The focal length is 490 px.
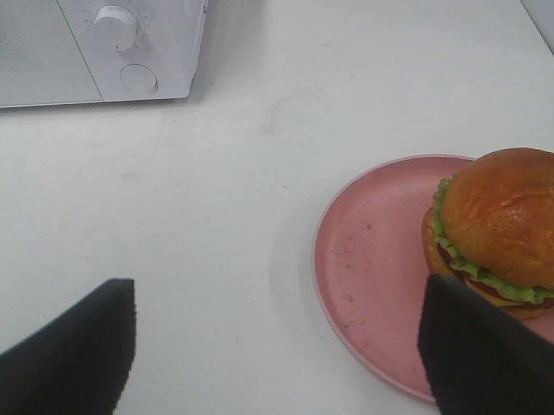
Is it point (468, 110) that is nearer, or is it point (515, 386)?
point (515, 386)

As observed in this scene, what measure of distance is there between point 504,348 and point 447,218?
0.871ft

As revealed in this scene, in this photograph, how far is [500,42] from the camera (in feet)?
1.84

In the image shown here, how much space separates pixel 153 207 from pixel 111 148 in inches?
3.85

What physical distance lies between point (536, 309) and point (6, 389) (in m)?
0.34

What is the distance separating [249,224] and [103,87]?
22.4 centimetres

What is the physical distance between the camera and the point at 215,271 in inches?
16.14

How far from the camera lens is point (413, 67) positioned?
548 mm

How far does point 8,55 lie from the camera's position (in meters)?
0.48

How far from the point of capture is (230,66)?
22.61 inches

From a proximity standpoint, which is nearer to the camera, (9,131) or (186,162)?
(186,162)

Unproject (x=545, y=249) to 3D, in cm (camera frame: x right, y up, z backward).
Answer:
(16.4, -2.6, -30.4)

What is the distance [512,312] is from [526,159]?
105mm

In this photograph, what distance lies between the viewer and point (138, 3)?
1.420ft

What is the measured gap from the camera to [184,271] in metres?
0.41

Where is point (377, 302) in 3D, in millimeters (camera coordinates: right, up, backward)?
(76, -72, -376)

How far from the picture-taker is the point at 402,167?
425 mm

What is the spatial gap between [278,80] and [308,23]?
11.7 centimetres

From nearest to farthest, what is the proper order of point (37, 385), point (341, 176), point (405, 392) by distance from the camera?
point (37, 385) < point (405, 392) < point (341, 176)

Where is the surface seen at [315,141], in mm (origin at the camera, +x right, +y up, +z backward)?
(39, 66, -490)

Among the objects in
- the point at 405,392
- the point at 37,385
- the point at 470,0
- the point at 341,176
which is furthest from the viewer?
the point at 470,0

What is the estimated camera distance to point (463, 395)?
101 millimetres

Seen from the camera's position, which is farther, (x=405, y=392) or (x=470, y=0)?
(x=470, y=0)
